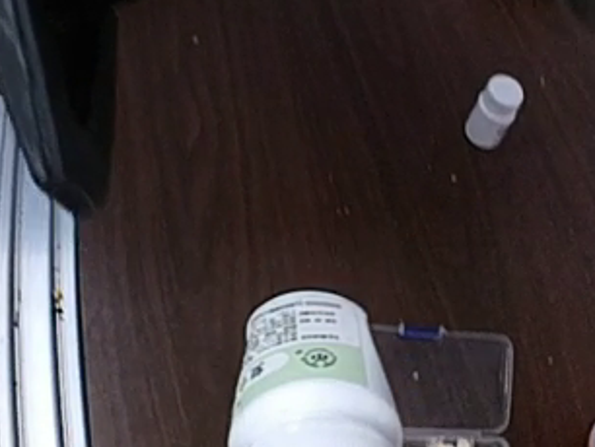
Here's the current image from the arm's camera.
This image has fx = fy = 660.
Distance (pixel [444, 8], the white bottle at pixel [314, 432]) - 578 mm.
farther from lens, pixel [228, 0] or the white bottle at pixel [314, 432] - Pixel [228, 0].
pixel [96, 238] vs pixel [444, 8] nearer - Pixel [96, 238].
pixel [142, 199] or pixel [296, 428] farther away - Pixel [142, 199].
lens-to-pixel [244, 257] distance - 458 mm.
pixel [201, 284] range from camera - 444 mm.
